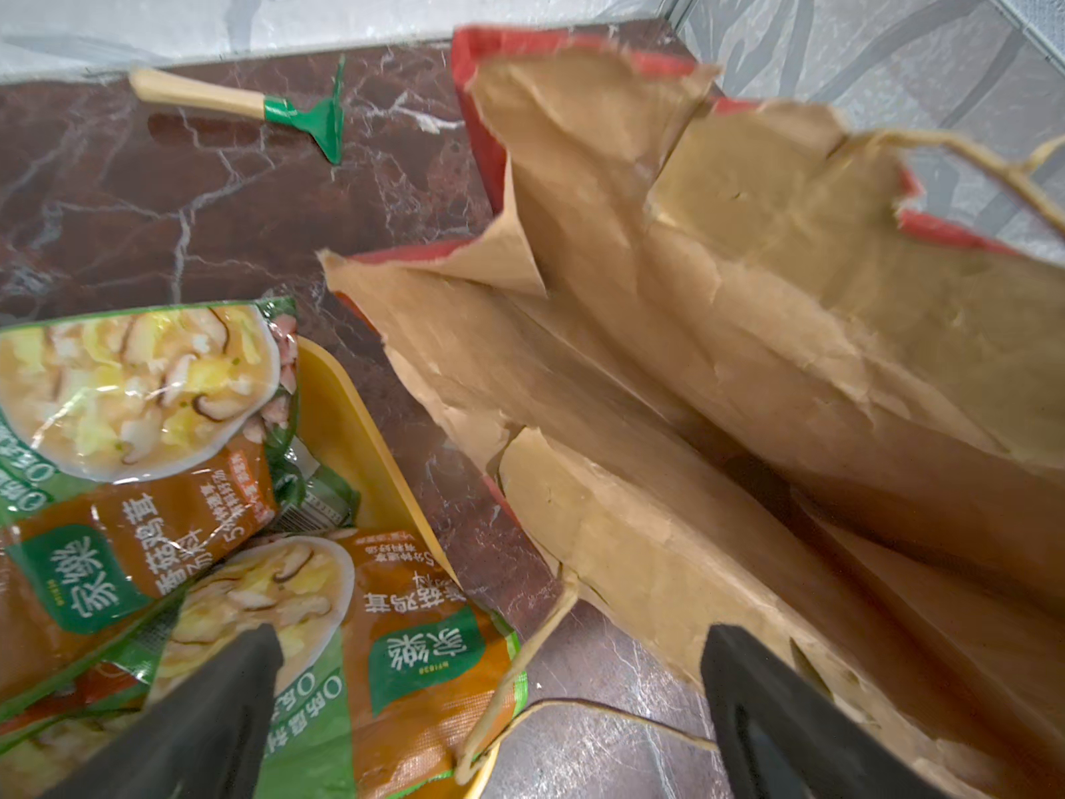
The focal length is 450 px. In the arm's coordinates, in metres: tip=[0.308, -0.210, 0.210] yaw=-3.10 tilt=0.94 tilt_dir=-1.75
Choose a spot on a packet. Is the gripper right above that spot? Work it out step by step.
Packet: at (63, 451)
Spot straight below the gripper: (428, 639)
Offset right in the picture ≈ -0.139 m
Offset up in the picture ≈ 0.061 m
Picture right, in the arm's axes = (cos(yaw), sin(yaw)) = (cos(-3.10), sin(-3.10)) = (-0.999, -0.042)
Picture up, in the arm's axes = (-sin(yaw), cos(yaw)) = (0.042, -0.999)
Move = offset right · picture right + offset up · picture up = -0.139 · (-0.999, -0.042) + 0.061 · (0.042, -0.999) = (0.141, -0.055) m
Target = tip + move = (0.308, -0.210) + (0.141, -0.055) = (0.449, -0.265) m
Distance to move = √(0.141² + (-0.055)²) = 0.151 m
Lined up (within 0.02 m)? 0.151 ≥ 0.02, so no
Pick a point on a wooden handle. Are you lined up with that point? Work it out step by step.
Wooden handle: at (161, 87)
Spot straight below the gripper: (428, 639)
Offset right in the picture ≈ -0.202 m
Offset up in the picture ≈ 0.343 m
Picture right, in the arm's axes = (cos(yaw), sin(yaw)) = (cos(-3.10), sin(-3.10)) = (-0.999, -0.042)
Picture up, in the arm's axes = (-sin(yaw), cos(yaw)) = (0.042, -0.999)
Move = offset right · picture right + offset up · picture up = -0.202 · (-0.999, -0.042) + 0.343 · (0.042, -0.999) = (0.216, -0.334) m
Target = tip + move = (0.308, -0.210) + (0.216, -0.334) = (0.524, -0.544) m
Distance to move = √(0.216² + (-0.334)²) = 0.398 m
Lined up (within 0.02 m)? 0.398 ≥ 0.02, so no
